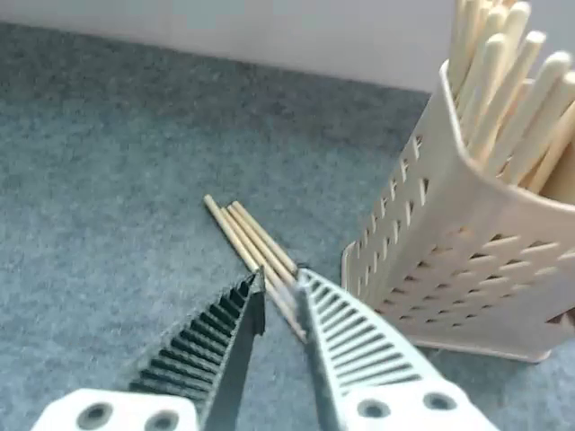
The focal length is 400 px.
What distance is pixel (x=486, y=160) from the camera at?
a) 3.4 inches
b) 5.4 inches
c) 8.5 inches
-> b)
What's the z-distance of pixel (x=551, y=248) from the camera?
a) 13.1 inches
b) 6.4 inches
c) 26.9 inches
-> b)
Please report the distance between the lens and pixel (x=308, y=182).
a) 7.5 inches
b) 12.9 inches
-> b)
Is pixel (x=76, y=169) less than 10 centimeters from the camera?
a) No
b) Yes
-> a)
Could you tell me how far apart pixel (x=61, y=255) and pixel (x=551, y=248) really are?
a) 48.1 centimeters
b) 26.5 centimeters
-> b)
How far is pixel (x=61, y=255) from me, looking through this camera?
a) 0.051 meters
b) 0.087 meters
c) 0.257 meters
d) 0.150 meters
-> c)
